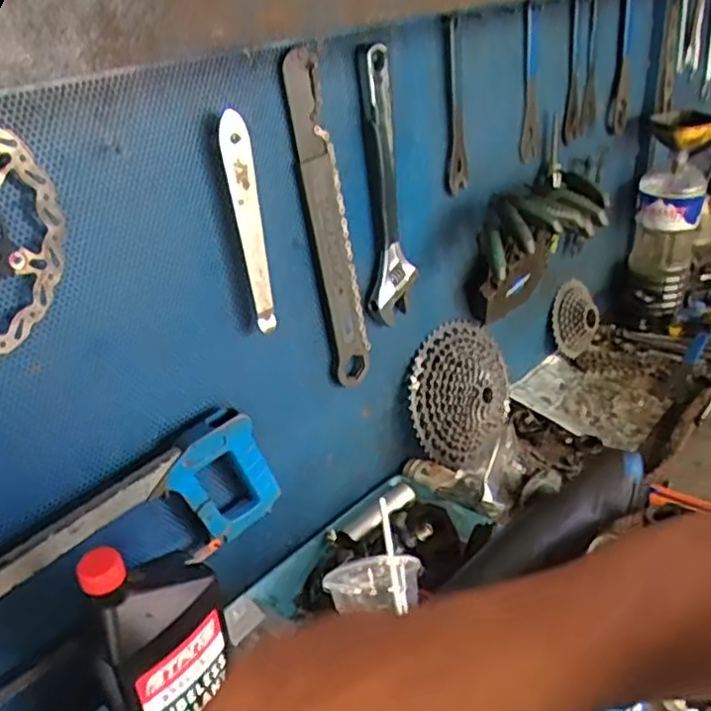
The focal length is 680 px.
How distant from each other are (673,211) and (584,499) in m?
0.882

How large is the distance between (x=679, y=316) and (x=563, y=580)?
102.4cm

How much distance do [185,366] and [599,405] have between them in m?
0.650

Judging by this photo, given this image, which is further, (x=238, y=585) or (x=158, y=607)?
(x=238, y=585)

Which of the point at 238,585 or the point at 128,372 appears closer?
the point at 128,372

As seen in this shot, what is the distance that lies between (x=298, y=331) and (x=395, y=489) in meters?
0.276

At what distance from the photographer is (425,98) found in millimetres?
733

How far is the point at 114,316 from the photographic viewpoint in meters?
0.562

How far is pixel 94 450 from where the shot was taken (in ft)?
1.862

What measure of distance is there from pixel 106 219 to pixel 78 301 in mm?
68

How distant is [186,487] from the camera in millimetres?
603

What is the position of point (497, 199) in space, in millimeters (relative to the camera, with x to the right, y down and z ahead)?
(171, -187, 816)

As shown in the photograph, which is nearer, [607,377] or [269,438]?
[269,438]

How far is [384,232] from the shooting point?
736 millimetres

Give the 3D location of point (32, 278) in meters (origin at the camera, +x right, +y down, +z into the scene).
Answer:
(-0.227, -0.054, 0.478)

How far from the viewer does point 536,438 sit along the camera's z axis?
3.087 ft

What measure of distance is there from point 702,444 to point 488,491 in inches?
12.75

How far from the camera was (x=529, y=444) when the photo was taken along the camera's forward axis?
0.932 m

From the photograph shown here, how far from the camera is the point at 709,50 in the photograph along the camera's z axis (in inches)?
47.72

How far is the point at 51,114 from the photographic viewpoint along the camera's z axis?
1.538 ft

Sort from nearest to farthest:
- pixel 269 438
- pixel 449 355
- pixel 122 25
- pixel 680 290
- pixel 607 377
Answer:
1. pixel 122 25
2. pixel 269 438
3. pixel 449 355
4. pixel 607 377
5. pixel 680 290

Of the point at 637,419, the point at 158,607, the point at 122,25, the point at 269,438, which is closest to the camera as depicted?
the point at 122,25

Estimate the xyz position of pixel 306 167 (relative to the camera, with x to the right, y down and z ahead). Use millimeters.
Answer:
(-46, -175, 633)
